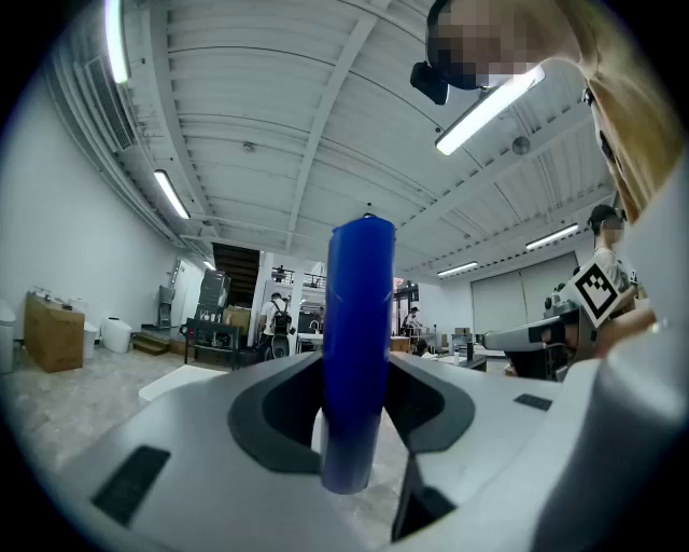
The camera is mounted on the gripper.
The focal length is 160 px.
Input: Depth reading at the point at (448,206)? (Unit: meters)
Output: 1.96
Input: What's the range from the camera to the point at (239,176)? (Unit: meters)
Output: 1.78
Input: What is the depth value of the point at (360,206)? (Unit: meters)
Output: 2.41
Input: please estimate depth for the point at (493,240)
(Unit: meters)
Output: 2.77
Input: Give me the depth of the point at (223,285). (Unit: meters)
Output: 3.17
